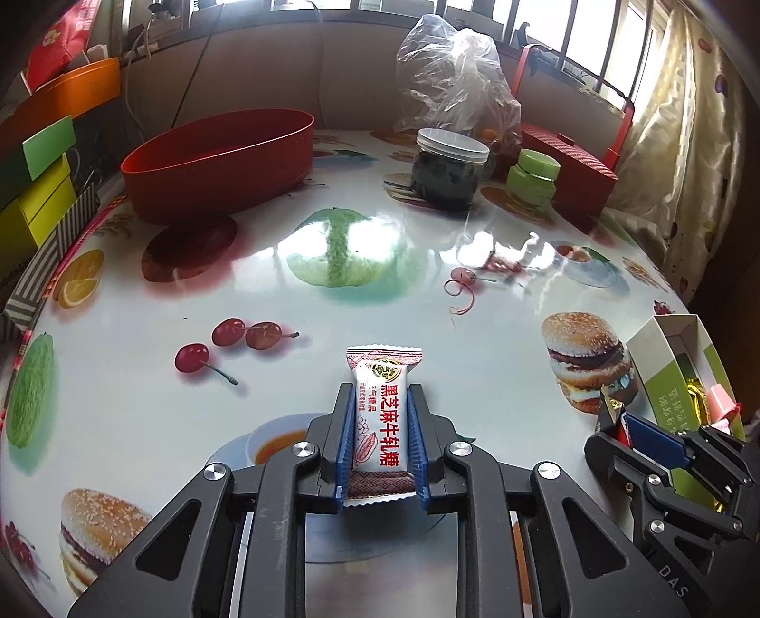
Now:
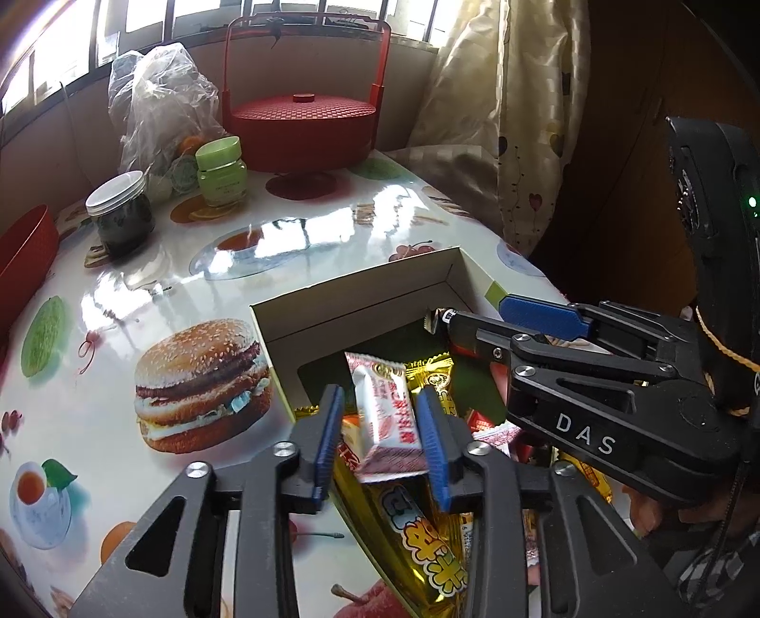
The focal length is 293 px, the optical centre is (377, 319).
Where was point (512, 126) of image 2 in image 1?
[682, 215]
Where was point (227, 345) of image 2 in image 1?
[605, 337]
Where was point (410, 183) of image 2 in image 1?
[638, 249]
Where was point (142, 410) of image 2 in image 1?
[559, 372]
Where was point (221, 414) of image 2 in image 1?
[617, 387]
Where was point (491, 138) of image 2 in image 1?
[661, 219]
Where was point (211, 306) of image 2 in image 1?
[580, 300]
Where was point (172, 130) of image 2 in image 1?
[481, 115]
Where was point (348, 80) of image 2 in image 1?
[572, 129]
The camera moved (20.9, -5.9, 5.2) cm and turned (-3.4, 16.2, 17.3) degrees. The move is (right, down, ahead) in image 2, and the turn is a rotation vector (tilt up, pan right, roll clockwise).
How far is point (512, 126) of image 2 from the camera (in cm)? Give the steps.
Same point in image 1: (682, 215)
Lens distortion: too large to triangulate
Depth by eye ≈ 45.0 cm
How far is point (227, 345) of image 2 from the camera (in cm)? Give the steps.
Same point in image 1: (605, 337)
Lens distortion: too large to triangulate
Depth by eye ≈ 16.4 cm
